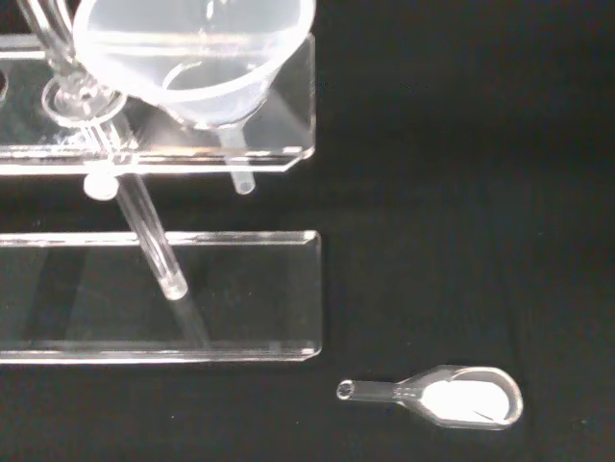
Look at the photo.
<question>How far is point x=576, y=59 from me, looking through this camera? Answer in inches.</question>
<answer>21.1 in.</answer>
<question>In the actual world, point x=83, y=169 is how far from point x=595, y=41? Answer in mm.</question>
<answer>Straight line: 495 mm.</answer>
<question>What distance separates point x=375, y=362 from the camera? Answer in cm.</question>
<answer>37.5 cm.</answer>
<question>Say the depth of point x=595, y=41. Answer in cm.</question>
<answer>55.1 cm or so.</answer>
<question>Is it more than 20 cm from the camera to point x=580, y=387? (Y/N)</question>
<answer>Y.</answer>
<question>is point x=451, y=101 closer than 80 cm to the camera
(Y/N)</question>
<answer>Y.</answer>
